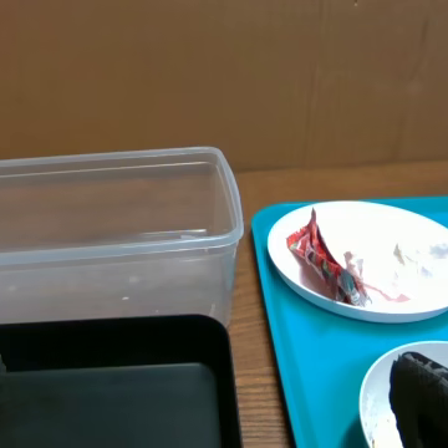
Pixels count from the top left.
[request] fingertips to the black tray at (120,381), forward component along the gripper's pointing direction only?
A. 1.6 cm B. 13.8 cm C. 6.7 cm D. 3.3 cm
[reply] B.
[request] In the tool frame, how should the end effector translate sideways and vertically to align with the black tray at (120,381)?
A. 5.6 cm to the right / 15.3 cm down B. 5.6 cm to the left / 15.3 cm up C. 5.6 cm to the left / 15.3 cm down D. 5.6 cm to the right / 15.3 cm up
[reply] C.
